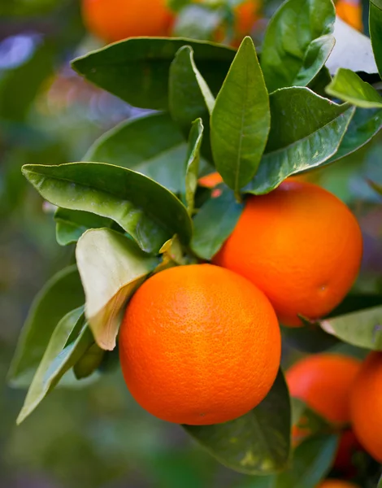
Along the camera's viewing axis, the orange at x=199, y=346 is 40.9 cm out.
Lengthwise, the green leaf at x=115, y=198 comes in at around 8.5 cm.
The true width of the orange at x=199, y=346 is 7.4 cm.
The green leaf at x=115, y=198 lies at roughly 44.2 cm from the camera.
